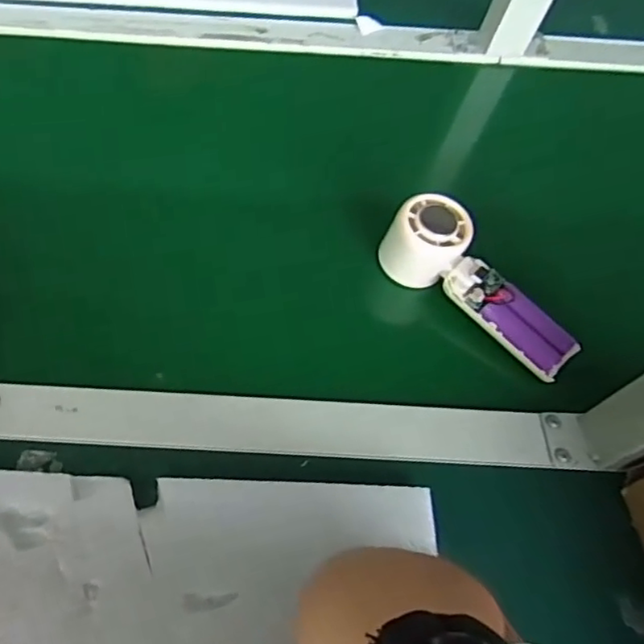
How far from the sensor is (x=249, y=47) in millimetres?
645

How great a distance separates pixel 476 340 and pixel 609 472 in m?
0.129

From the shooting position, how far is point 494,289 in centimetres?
49.2

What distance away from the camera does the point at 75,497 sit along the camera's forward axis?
1.184 feet

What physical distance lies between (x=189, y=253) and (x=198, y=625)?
272 mm

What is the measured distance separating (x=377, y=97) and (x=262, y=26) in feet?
0.500

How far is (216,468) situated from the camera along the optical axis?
400 millimetres

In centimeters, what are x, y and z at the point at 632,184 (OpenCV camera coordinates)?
(30.7, -14.0, 70.3)

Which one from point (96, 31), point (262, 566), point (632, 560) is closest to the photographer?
point (262, 566)

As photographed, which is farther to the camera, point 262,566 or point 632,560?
point 632,560

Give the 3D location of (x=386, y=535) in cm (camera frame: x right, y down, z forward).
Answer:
(3.6, 13.5, 39.4)

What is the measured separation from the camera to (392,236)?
0.498m

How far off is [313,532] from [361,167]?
0.483m

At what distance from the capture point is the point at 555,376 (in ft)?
1.589

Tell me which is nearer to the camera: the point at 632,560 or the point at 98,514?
the point at 98,514

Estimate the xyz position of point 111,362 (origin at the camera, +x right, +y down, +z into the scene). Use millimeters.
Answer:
(-163, 31, 438)

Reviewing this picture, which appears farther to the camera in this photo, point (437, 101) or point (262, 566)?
point (437, 101)

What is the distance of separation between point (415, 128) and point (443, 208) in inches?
11.57

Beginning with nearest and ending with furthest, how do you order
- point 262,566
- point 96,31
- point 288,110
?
point 262,566 < point 96,31 < point 288,110

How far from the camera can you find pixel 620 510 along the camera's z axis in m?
0.445

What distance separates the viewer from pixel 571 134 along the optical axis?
0.805 m

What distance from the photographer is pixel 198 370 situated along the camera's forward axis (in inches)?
17.62

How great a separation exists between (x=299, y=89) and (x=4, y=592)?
0.594 m
